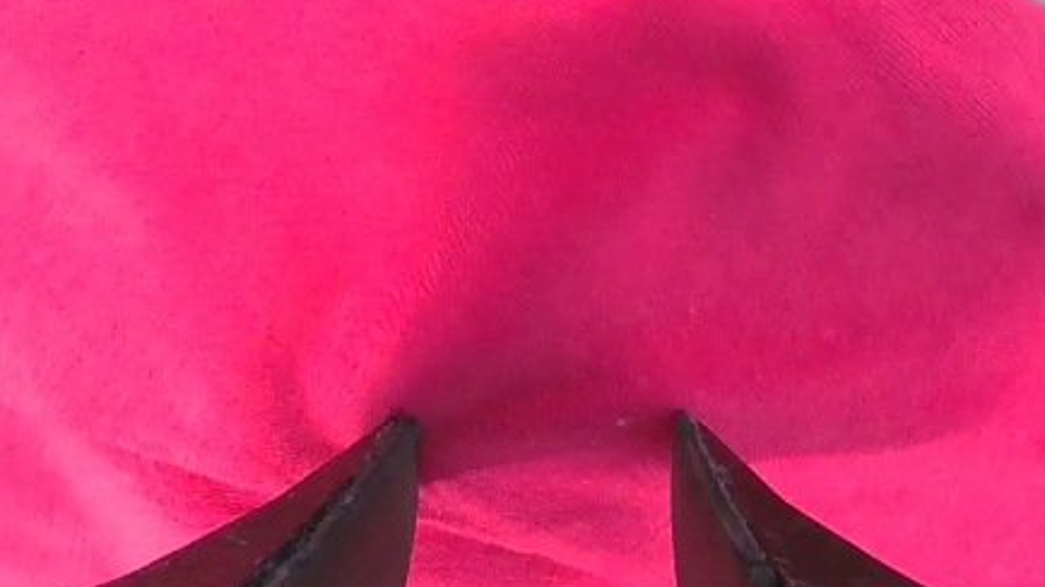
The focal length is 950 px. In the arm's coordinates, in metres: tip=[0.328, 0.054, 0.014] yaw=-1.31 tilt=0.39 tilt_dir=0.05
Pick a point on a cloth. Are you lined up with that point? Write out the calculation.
Cloth: at (251, 107)
Spot straight below the gripper: (539, 441)
Offset right in the picture ≈ -0.038 m
Offset up in the picture ≈ 0.053 m
Picture right, in the arm's axes = (cos(yaw), sin(yaw)) = (cos(-1.31), sin(-1.31)) = (0.258, -0.966)
Picture up, in the arm's axes = (-sin(yaw), cos(yaw)) = (0.966, 0.258)
Move = offset right · picture right + offset up · picture up = -0.038 · (0.258, -0.966) + 0.053 · (0.966, 0.258) = (0.041, 0.050) m
Goal = tip + move = (0.328, 0.054) + (0.041, 0.050) = (0.369, 0.104) m
Distance to move = √(0.041² + 0.050²) = 0.065 m
Lined up (within 0.02 m)? 0.065 ≥ 0.02, so no
